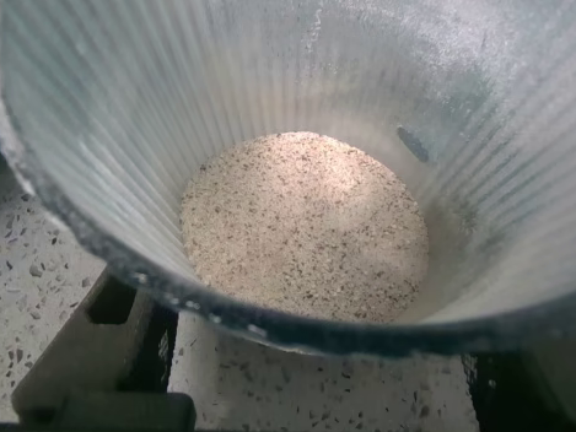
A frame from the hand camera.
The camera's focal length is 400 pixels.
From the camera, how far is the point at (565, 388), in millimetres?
The depth is 68 mm.
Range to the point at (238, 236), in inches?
About 5.6 in from the camera.
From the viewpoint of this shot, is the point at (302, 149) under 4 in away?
no
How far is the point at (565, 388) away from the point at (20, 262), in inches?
It's about 6.6 in.
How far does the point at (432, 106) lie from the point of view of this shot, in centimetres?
The camera is 12.6 cm from the point at (432, 106).
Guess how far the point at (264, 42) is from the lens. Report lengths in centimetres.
Approximately 12.5 cm.
